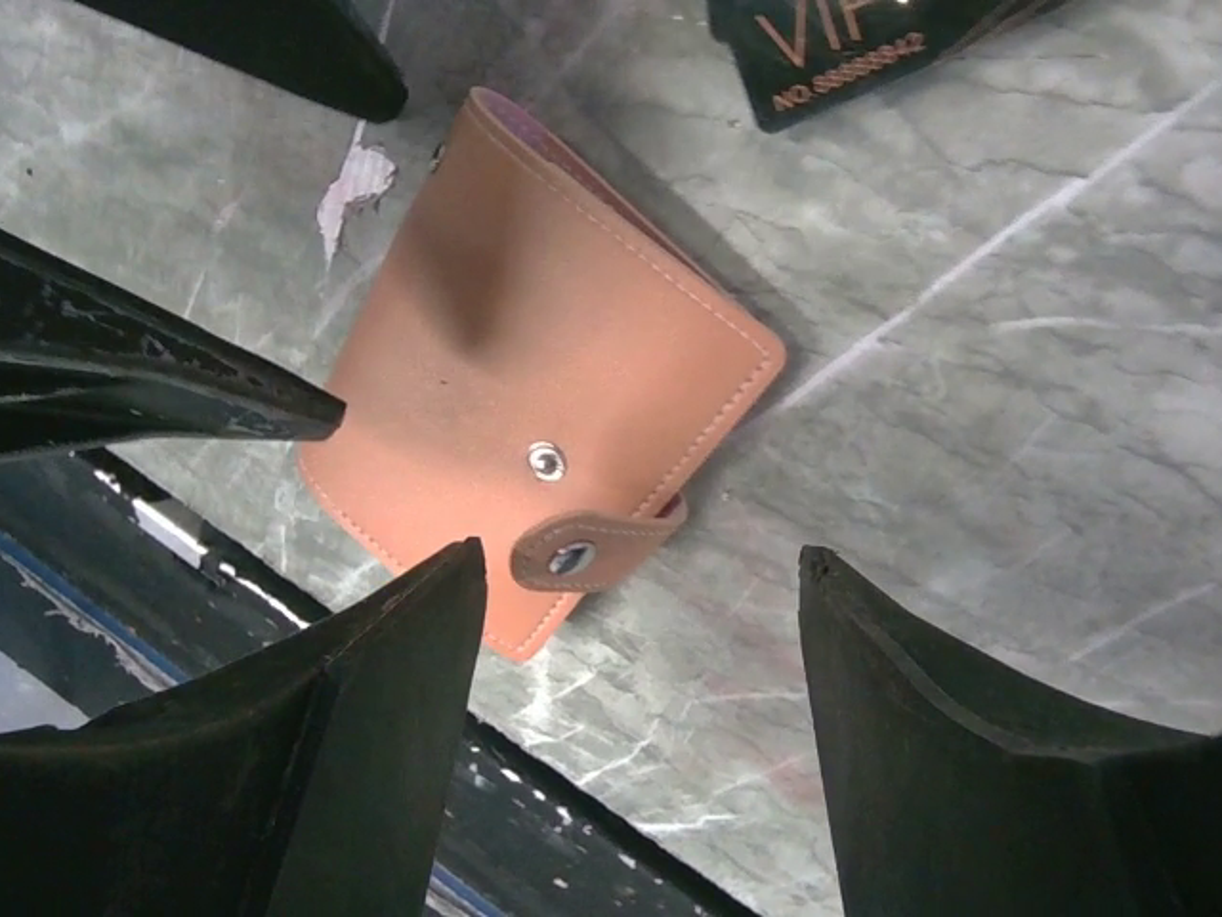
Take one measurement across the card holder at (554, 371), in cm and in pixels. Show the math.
True span ≈ 8.4 cm
Edges: (376, 277), (685, 515)
Span in the image = √((685 − 376)² + (515 − 277)²) = 390 px
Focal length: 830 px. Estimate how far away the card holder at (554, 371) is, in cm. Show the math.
Distance from the camera = focal length × true span / span in the image = 830 × 8.4 / 390 = 17.9 cm
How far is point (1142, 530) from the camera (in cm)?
15.4
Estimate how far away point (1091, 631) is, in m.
0.165
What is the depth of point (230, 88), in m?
0.193
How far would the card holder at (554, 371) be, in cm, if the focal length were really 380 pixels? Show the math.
Distance from the camera = focal length × true span / span in the image = 380 × 8.4 / 390 = 8.2 cm
